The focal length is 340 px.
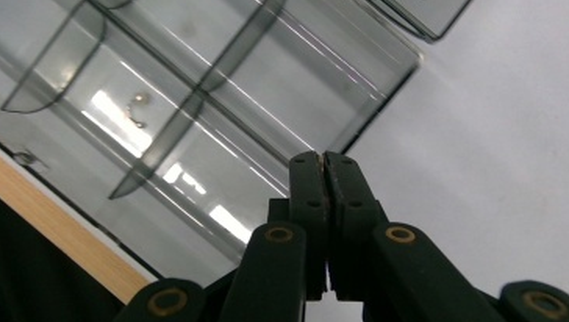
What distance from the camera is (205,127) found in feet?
0.538

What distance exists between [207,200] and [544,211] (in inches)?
6.42

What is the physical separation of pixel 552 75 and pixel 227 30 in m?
0.153

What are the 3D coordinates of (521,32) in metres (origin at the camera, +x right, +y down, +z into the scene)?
(0.110, -0.060, 0.155)

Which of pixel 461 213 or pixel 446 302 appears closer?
pixel 446 302

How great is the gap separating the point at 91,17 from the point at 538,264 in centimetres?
24.5

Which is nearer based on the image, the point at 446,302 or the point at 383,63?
the point at 446,302

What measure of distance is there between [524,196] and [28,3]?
0.254 meters

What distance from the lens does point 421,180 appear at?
0.161 meters

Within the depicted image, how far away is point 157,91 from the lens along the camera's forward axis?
16.4 centimetres

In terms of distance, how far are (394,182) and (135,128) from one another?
0.128m

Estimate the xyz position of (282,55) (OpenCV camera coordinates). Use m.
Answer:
(-0.001, -0.049, 0.160)

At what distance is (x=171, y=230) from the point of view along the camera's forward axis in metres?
0.168

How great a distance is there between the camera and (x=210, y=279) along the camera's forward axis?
6.64 inches

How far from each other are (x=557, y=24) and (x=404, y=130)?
0.277 ft

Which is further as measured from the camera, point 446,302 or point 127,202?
point 127,202

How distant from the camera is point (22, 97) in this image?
0.167m

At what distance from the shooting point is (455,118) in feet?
0.520

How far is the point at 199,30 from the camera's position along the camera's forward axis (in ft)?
0.529

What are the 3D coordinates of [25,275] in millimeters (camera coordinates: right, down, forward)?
(-181, 81, 238)

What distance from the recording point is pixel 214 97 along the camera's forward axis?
0.534ft
